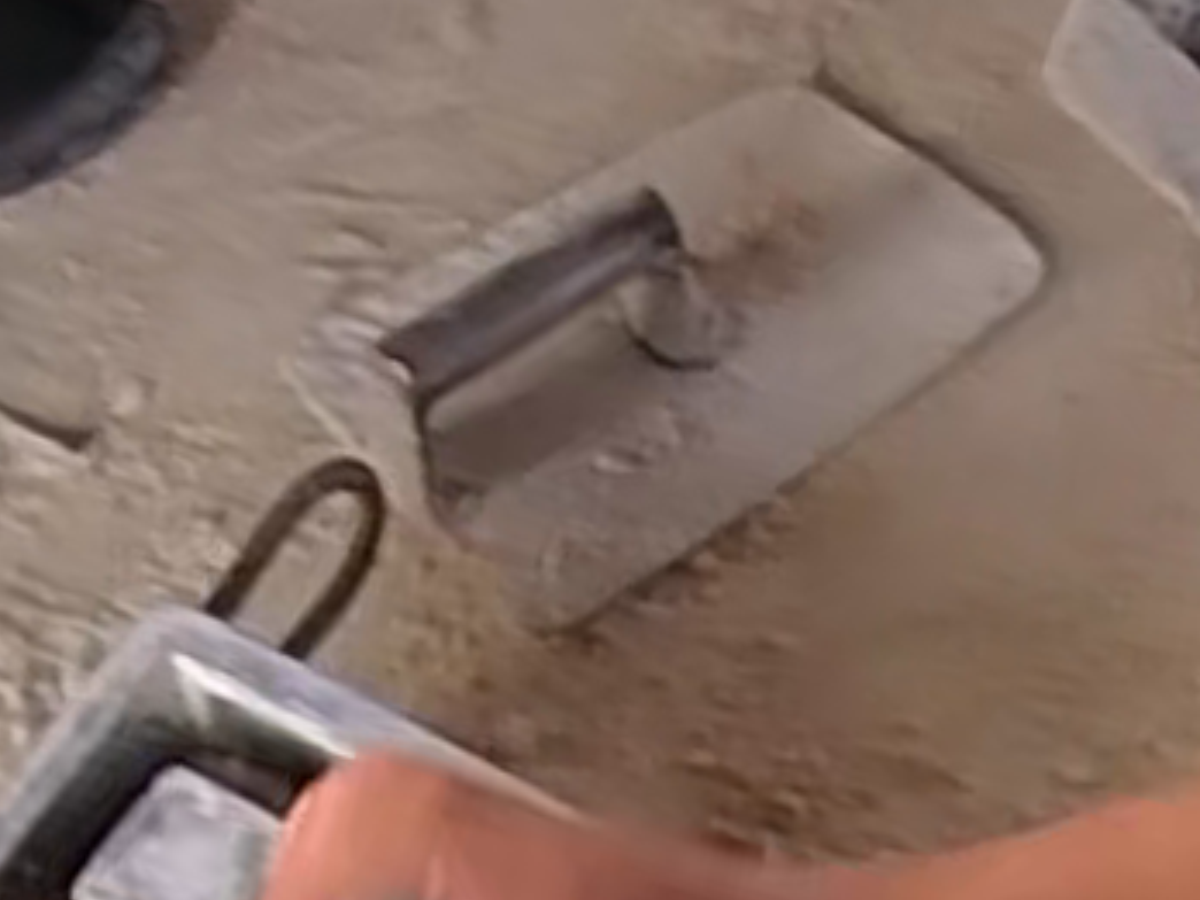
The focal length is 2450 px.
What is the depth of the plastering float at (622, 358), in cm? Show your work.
Edges: (396, 509), (927, 156)
Actual size ≈ 20.4 cm
Apparent size = sqrt((927 - 396)^2 + (509 - 156)^2) = 638 px
Depth = focal length * actual size / apparent size = 2450 * 20.4 / 638 = 78.3 cm
